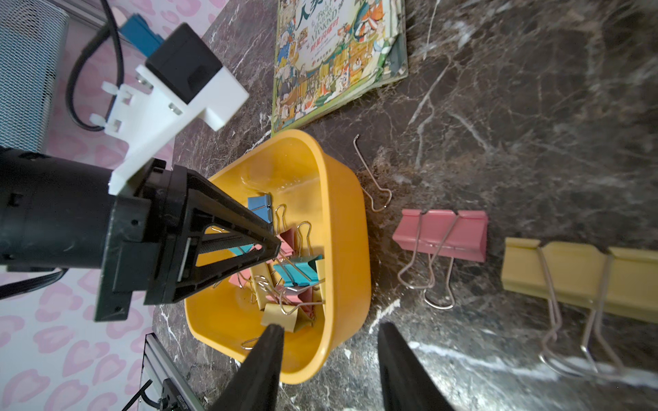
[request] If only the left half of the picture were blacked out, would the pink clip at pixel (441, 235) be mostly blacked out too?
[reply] no
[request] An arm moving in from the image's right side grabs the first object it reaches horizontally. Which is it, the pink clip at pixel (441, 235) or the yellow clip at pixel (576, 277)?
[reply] the yellow clip
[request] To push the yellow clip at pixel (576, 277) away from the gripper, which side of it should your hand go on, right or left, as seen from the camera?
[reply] left
